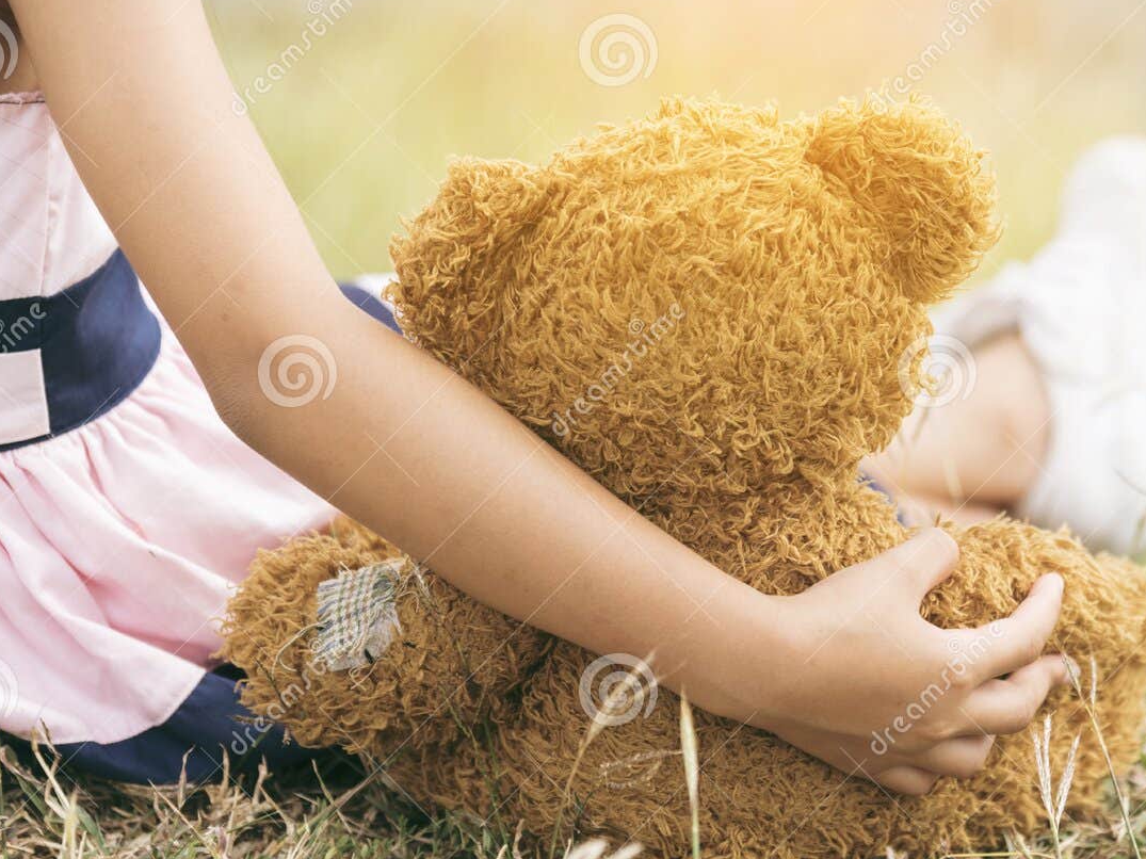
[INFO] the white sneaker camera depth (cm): 109
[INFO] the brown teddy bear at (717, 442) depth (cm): 71
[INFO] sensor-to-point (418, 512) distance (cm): 70
